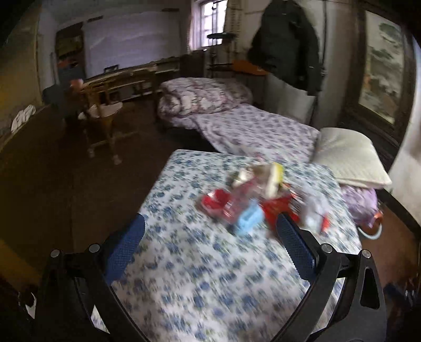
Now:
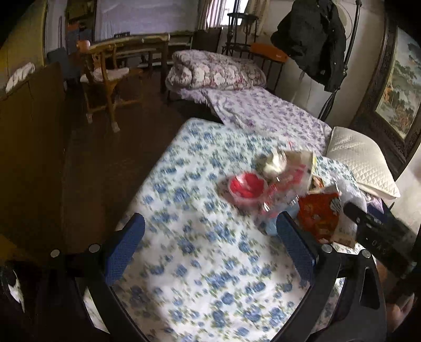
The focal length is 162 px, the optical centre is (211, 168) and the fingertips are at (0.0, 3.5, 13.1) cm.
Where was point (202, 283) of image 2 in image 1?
[185, 274]
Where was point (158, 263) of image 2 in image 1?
[153, 261]
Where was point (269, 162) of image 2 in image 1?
[237, 178]
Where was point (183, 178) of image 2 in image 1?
[170, 199]
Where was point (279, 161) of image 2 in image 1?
[245, 176]
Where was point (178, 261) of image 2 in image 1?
[167, 258]
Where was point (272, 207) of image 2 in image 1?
[233, 213]
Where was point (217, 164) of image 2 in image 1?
[196, 185]
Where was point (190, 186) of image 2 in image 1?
[175, 204]
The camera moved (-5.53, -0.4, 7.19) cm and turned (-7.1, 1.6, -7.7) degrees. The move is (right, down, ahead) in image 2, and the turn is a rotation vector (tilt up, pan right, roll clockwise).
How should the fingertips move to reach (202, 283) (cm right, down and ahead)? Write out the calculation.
In image 1: (185, 274)
Lens distortion: noticeable, but triangulation still works here
Corrected for the turn = (185, 274) rotated by (7.1, -1.6, 7.7) degrees = (170, 244)
Disparity in y = 244 - 283 = -39 px
Pixels from centre = 244 - 168 = 76 px
Depth = (focal length * move down - pixels from centre * move ahead) / disparity = (162 * (-0.4) - 76 * 7.19) / (-39) = (-64.8 - 546.44) / (-39) = -611.24 / (-39) = 15.7 cm
Right of the camera: about -1.0 cm
Down from the camera: about 13.7 cm
From the fingertips = (right, down, depth) - fingertips = (-1.0, 13.7, 15.7) - (0.0, 3.5, 13.1) = (-1.0, 10.2, 2.6) cm
Would closing now pinch that exact spot? no
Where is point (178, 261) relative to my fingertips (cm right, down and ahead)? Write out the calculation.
In image 1: (167, 258)
Lens distortion: too large to triangulate
Depth: about 16.7 cm
Right of the camera: about -3.8 cm
Down from the camera: about 11.0 cm
From the fingertips = (right, down, depth) - fingertips = (-3.8, 11.0, 16.7) - (0.0, 3.5, 13.1) = (-3.8, 7.5, 3.6) cm
Would closing now pinch that exact spot? no
